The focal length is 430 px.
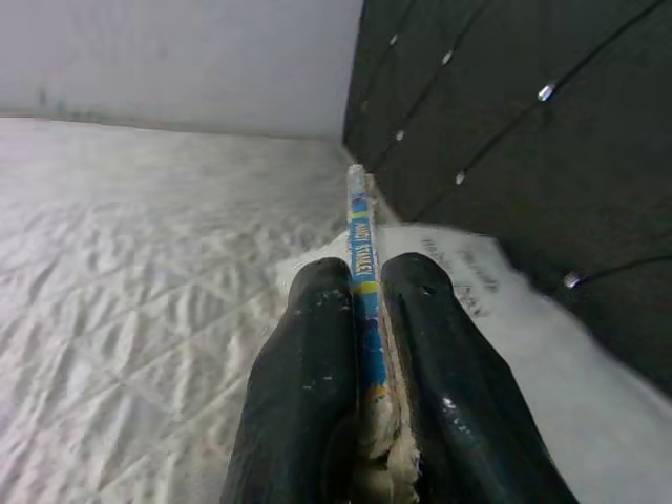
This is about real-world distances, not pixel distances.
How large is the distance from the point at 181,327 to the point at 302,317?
1.814 ft

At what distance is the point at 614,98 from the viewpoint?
447 millimetres

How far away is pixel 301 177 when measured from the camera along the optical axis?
41.13 inches

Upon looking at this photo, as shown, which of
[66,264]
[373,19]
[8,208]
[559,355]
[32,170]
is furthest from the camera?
[373,19]

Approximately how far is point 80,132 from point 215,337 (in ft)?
2.692

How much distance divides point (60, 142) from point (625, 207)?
44.72 inches

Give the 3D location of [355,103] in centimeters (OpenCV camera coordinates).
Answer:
(4.4, -42.1, 119.3)

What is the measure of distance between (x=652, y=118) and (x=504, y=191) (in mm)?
215

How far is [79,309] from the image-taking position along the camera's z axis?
57.3cm

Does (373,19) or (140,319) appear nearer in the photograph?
(140,319)

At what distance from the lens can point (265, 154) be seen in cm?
113.5

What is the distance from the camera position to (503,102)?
2.008ft

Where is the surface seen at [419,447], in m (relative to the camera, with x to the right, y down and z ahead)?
(0.012, 0.029, 0.063)

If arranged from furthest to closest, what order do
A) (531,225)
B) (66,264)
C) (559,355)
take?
(66,264)
(531,225)
(559,355)

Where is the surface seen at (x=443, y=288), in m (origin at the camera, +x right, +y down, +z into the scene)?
(0.019, 0.006, 0.080)

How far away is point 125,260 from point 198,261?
0.112 meters

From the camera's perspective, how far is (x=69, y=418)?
44.3cm

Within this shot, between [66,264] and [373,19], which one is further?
[373,19]

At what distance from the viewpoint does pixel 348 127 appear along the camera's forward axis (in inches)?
49.74

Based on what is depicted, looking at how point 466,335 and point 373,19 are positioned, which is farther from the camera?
point 373,19

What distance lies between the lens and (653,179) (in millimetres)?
407

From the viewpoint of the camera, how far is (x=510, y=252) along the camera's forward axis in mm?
597

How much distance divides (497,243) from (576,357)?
0.243 m
